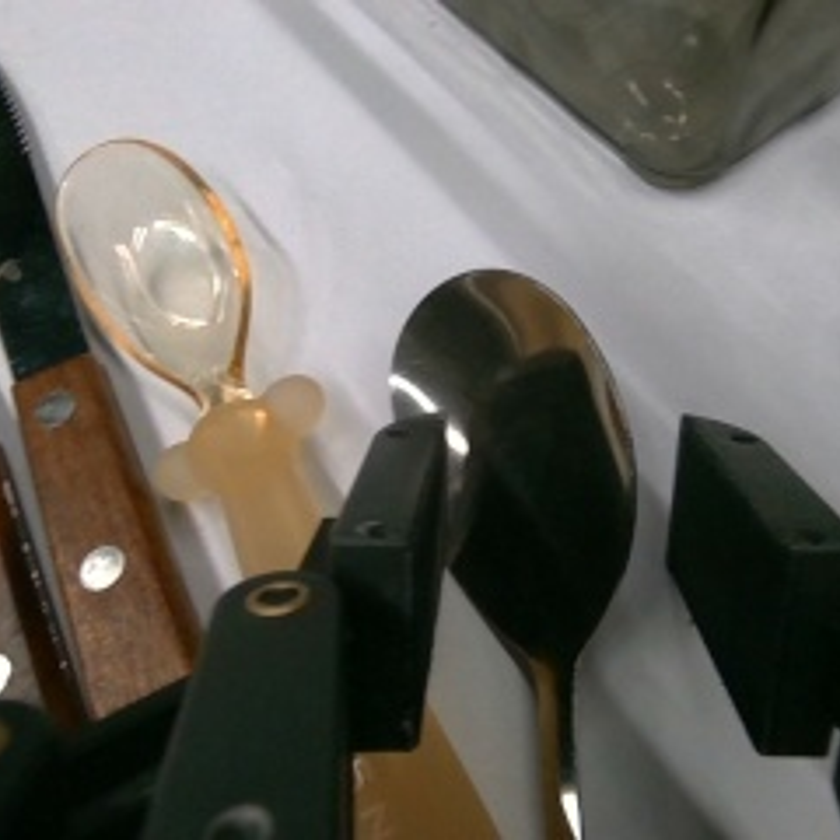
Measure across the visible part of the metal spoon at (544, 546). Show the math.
True size ≈ 2.2 cm
Edge pixels: (456, 577), (635, 515)
Apparent size = sqrt((635 - 456)^2 + (577 - 515)^2) = 189 px
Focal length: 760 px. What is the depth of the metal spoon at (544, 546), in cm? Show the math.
Distance from the camera = focal length * true size / apparent size = 760 * 2.2 / 189 = 8.8 cm
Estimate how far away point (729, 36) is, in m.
0.110
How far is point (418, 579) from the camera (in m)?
0.070
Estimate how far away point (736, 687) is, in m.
0.076
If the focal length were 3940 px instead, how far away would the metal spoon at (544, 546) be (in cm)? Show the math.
Distance from the camera = focal length * true size / apparent size = 3940 * 2.2 / 189 = 45.9 cm
